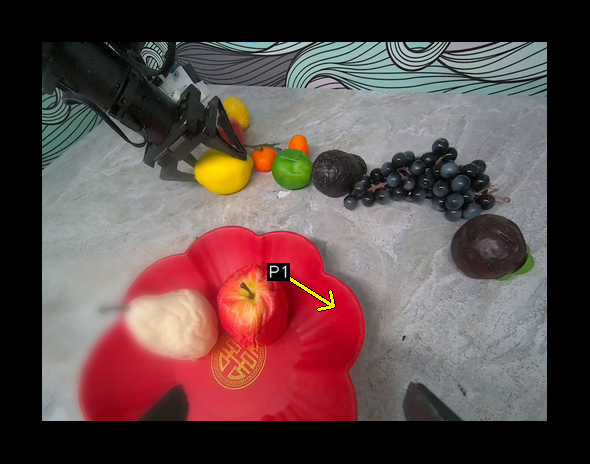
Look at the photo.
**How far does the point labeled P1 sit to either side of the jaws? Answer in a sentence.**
The left/right gap between the gripper fingers and the point labeled P1 measures 1.5 in right.

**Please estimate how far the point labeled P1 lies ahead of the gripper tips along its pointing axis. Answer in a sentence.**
To be level with the point labeled P1, the gripper must still advance 5.1 in.

